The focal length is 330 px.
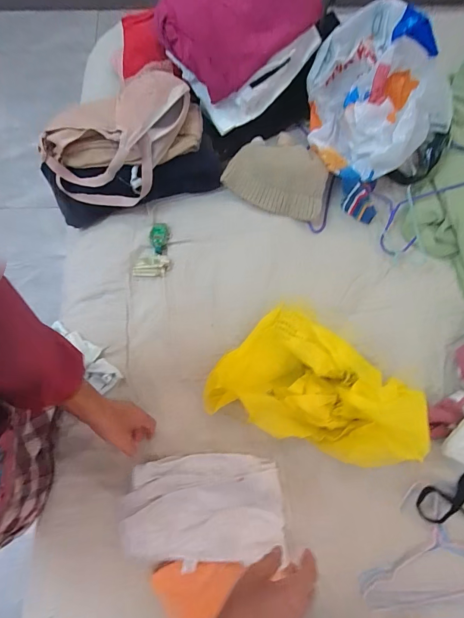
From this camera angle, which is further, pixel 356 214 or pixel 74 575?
pixel 356 214

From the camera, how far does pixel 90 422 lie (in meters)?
0.44

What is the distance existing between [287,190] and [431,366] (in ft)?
1.46

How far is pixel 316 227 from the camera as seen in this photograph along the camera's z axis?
680 millimetres

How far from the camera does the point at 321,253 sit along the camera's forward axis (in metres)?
0.67

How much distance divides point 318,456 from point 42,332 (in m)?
0.48

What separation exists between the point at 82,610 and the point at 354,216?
855 millimetres

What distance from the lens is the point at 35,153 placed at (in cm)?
140.4

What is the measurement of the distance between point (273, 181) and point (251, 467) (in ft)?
1.77

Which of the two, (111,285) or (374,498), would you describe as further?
(111,285)

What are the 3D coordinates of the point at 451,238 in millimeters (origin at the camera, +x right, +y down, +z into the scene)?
(444, -142, 657)

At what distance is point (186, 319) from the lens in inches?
24.74

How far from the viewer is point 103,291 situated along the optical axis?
65.3 cm

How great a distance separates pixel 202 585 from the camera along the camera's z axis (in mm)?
497

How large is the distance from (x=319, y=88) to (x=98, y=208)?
50.0 centimetres

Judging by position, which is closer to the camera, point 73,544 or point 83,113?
point 73,544

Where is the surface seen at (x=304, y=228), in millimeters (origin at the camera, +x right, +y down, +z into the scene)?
(149, -165, 678)

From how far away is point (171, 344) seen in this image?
0.62 meters

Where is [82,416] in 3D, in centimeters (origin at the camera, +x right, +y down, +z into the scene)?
(-19.4, 14.1, 42.9)

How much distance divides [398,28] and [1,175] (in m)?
1.54

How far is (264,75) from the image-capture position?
629mm
